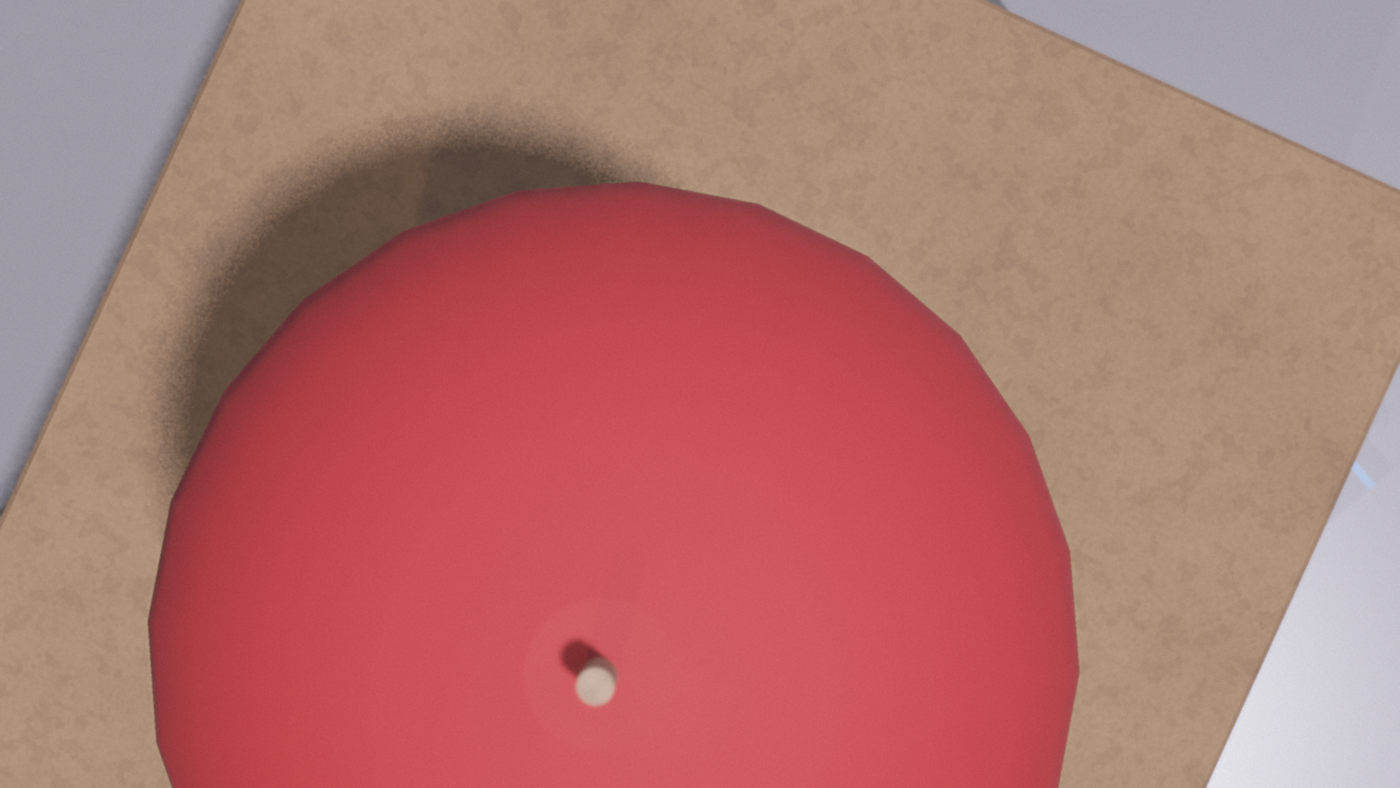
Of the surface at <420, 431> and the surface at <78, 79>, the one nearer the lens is the surface at <420, 431>.
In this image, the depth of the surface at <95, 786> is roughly 38.4 cm.
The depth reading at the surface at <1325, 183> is 38.5 cm.
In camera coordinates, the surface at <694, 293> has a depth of 21.6 cm.
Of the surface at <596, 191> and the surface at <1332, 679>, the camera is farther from the surface at <1332, 679>.
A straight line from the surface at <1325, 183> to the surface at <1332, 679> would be 12.7 cm long.
